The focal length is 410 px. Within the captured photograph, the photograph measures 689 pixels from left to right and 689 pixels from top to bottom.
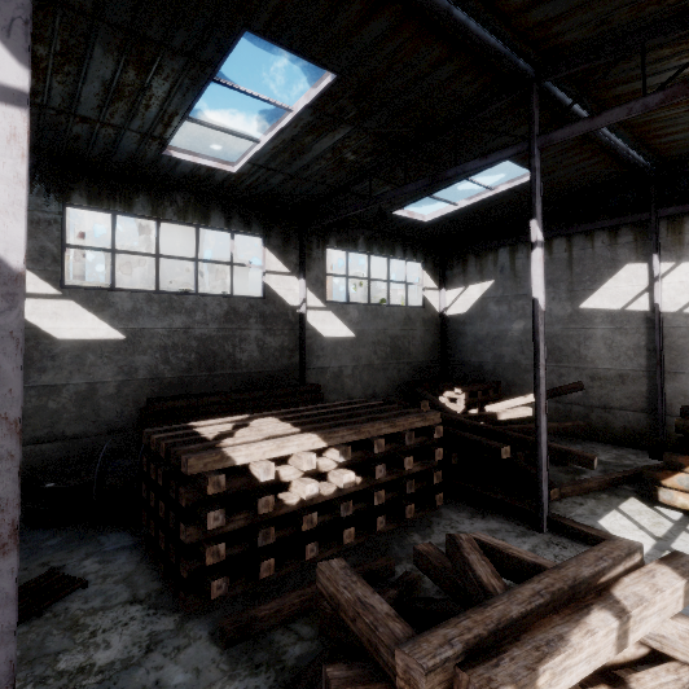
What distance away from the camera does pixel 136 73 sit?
690 cm

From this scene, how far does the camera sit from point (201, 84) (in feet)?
24.1

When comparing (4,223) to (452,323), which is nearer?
(4,223)

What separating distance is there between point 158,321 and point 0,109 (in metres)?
8.81

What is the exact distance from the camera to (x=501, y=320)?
1700 centimetres

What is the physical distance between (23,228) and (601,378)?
16.0m

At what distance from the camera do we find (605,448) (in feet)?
45.4

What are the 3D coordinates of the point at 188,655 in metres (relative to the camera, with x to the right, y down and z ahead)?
(-1.80, 3.54, 4.92)

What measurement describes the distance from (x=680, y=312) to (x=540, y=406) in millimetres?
8246

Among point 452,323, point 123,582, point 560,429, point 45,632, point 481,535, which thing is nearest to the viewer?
point 481,535

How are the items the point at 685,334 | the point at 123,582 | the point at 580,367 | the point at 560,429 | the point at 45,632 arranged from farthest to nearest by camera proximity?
the point at 580,367 > the point at 685,334 > the point at 560,429 > the point at 123,582 > the point at 45,632

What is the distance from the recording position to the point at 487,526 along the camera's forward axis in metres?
8.29

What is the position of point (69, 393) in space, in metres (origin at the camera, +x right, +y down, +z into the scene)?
(-6.63, 1.13, 9.78)

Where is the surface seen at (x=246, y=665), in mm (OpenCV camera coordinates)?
(-1103, 3545, 4821)

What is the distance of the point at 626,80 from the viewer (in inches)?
317

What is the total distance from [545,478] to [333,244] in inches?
399

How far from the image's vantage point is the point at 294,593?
5683mm

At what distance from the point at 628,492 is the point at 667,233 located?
8.04 meters

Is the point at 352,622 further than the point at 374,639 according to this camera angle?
Yes

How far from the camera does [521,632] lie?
265 cm

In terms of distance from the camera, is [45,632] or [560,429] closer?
[45,632]

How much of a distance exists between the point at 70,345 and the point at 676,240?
675 inches

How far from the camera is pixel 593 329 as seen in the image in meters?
14.5
